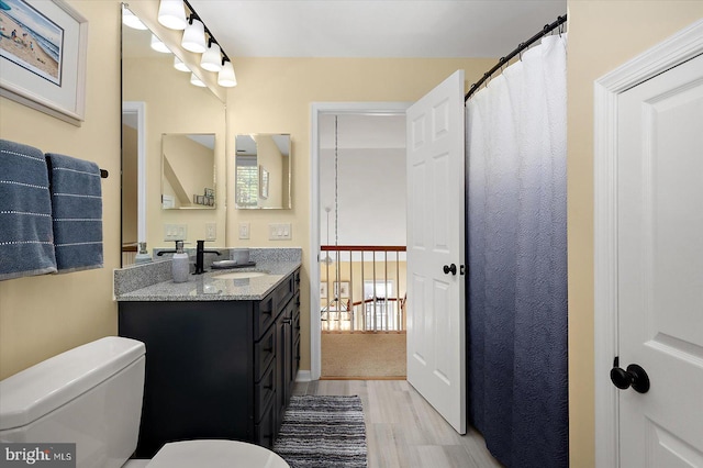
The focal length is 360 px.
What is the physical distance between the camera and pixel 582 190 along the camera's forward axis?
3.84 feet

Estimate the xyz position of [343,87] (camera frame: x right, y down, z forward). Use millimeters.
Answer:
(-64, -1142, 2811)

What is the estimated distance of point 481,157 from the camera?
199 cm

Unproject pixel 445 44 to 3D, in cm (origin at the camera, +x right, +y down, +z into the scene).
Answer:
(68, -137, 261)

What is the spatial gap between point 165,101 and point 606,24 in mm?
1968

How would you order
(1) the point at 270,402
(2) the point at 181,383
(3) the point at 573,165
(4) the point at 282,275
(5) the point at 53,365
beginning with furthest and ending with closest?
(4) the point at 282,275 → (1) the point at 270,402 → (2) the point at 181,383 → (3) the point at 573,165 → (5) the point at 53,365

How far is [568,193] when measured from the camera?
125 cm

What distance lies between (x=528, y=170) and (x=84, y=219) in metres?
1.69

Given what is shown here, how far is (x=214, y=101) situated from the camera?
8.45 ft

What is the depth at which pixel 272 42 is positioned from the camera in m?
2.57

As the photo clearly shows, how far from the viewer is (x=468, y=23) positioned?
2352mm

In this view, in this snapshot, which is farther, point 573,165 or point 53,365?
point 573,165

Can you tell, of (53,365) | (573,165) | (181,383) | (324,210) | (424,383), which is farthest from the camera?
(324,210)

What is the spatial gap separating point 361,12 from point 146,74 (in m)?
1.29

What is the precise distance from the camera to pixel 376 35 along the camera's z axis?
8.14 feet

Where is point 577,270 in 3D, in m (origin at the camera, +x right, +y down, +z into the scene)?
(0.75, 0.12, 1.20)

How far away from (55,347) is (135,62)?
4.07ft

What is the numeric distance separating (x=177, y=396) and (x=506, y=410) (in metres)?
1.50

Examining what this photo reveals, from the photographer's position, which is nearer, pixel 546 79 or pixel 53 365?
pixel 53 365

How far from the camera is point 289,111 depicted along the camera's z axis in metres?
2.80

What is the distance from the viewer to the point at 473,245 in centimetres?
207

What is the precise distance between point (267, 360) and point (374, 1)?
2058 millimetres

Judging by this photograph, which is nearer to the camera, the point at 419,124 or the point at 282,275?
the point at 282,275
